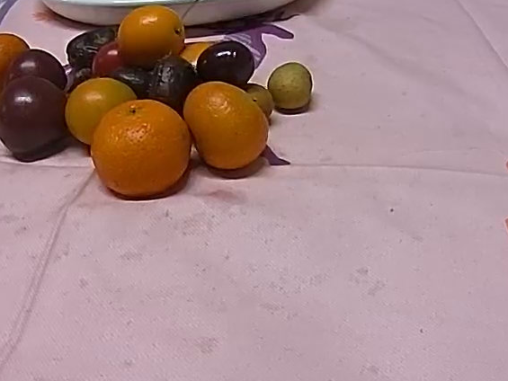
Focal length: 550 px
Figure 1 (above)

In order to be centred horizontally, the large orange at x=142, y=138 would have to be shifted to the right.
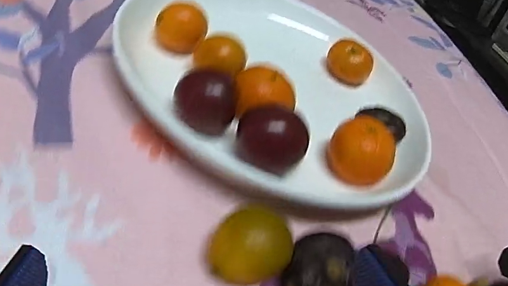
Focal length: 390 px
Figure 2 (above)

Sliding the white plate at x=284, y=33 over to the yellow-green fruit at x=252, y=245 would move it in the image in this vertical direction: down.
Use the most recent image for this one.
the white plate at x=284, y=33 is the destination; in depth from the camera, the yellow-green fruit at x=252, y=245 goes farther
